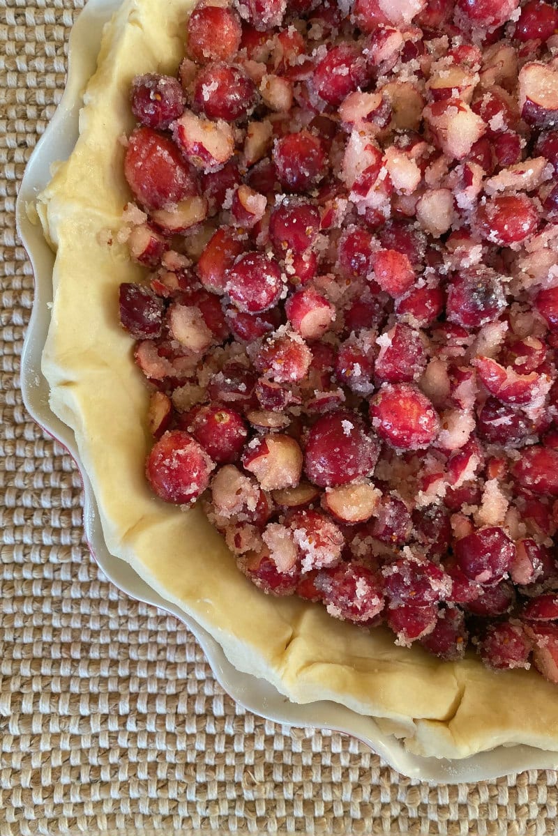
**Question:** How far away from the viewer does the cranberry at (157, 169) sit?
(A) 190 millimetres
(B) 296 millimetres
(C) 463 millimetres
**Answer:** B

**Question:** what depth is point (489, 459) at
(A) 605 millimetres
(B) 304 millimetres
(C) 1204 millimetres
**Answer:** B

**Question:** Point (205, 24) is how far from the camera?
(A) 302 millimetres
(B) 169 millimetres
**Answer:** A

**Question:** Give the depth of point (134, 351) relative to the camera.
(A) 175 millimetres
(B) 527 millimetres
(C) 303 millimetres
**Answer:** C

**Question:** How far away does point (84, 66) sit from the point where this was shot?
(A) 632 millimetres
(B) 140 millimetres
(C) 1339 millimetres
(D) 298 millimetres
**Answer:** D

